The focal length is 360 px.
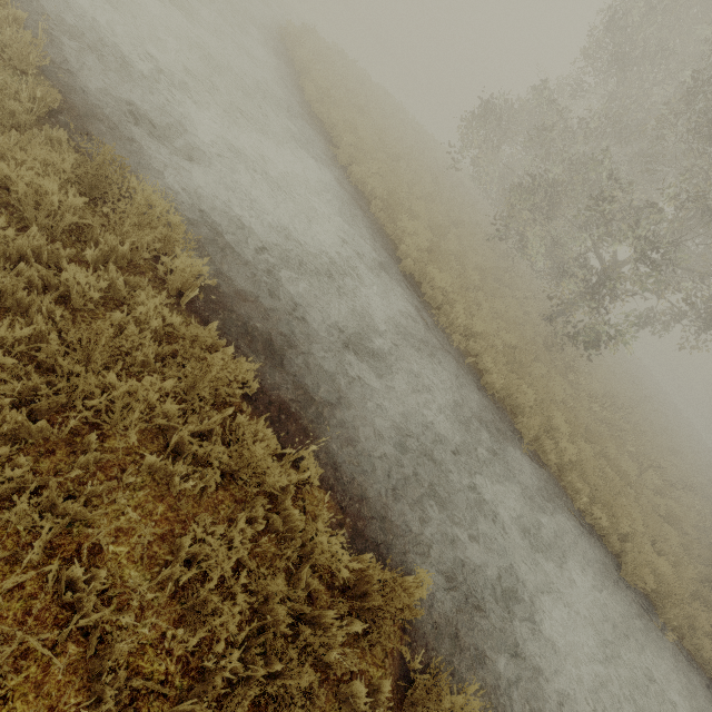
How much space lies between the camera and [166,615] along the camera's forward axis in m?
2.66

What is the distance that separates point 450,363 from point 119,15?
10.5m

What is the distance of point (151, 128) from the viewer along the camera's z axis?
19.7ft

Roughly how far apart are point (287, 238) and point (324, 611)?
19.7ft

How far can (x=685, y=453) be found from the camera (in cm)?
2312

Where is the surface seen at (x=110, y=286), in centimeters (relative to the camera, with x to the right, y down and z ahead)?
(-257, -73, 373)

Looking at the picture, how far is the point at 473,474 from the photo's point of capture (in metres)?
6.58

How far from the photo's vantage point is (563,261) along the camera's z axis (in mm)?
16531

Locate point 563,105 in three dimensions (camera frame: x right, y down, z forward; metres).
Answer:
(10.82, -13.08, 18.56)

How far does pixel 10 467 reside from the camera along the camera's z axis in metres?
2.22

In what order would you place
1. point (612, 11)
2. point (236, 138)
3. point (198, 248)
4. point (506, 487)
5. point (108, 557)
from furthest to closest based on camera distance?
point (612, 11)
point (236, 138)
point (506, 487)
point (198, 248)
point (108, 557)

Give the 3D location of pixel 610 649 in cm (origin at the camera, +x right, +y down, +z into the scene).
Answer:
(455, 524, 637)

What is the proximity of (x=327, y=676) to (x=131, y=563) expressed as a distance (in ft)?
6.43

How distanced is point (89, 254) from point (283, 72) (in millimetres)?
13170

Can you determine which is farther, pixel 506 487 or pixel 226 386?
pixel 506 487

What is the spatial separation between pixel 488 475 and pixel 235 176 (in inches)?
302

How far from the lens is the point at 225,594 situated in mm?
2758

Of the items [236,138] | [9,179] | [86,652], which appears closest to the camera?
[86,652]

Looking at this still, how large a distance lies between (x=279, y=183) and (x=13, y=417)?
23.6ft

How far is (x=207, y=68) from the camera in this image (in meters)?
9.09

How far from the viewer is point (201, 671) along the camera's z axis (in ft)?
8.58

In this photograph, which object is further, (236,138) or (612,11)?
(612,11)

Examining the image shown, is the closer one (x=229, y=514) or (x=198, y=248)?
(x=229, y=514)
